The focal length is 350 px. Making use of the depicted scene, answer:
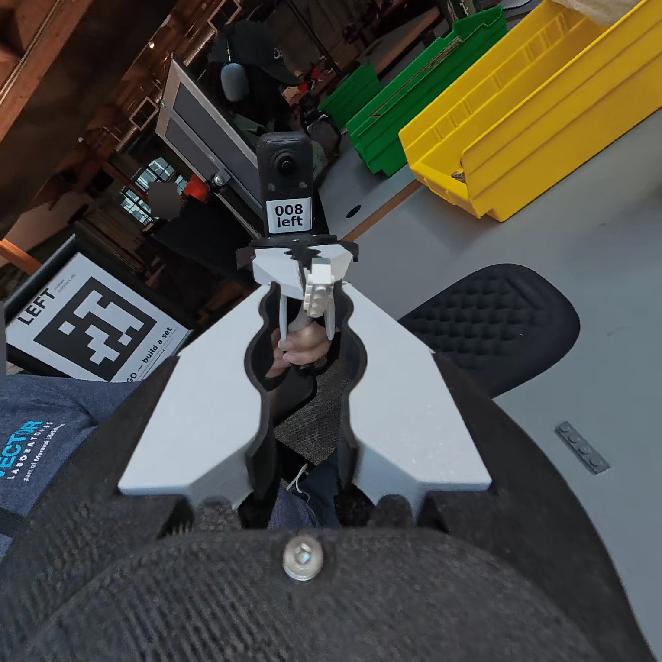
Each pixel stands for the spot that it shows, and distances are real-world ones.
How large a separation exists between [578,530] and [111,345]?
0.786m

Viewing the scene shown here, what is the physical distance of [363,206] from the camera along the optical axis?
67.3 cm

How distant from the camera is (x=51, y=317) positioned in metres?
0.612

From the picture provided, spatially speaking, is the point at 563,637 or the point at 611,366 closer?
the point at 563,637

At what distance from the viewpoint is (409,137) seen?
50.6 cm

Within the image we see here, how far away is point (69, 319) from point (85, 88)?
16.592 feet

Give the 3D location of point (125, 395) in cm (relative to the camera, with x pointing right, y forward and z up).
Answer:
(-26.1, 42.7, -8.1)

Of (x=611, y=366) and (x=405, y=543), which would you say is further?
(x=611, y=366)

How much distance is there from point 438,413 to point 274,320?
0.232 feet

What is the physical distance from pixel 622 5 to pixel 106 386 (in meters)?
0.714

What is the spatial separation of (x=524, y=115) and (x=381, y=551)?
0.391 meters

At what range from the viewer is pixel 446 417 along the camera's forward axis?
0.259ft

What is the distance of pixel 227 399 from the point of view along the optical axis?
0.263ft

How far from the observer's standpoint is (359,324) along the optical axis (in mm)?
107

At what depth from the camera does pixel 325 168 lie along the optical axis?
3.595ft

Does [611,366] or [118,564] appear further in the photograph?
[611,366]

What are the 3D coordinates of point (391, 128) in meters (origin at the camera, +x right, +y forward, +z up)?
(0.105, 0.618, 0.366)

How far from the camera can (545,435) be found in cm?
24.0

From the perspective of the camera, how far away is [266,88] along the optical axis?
1.025 meters

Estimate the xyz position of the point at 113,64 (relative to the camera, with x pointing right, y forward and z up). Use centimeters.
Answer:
(-259.7, 381.3, 315.7)

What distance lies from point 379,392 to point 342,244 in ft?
0.655
